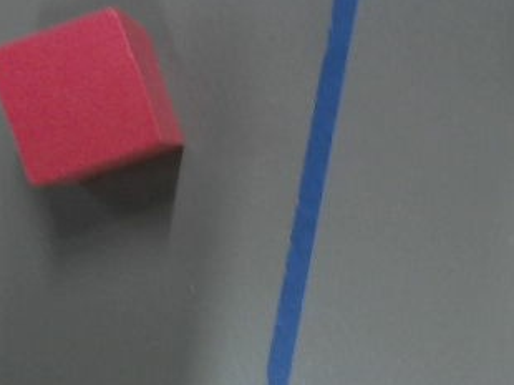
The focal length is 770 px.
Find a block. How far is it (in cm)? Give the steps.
Location: (82, 90)
Opposite edges: (60, 25), (108, 170)
Size in pixels = √((108 - 60)² + (170 - 25)²) = 153 px
True size ≈ 5.4 cm
Distance from the camera = focal length · true size / size in pixels = 770 · 5.4 / 153 = 27.2 cm
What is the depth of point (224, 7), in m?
0.32
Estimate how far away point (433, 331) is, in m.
0.33
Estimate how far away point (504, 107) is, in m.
0.32
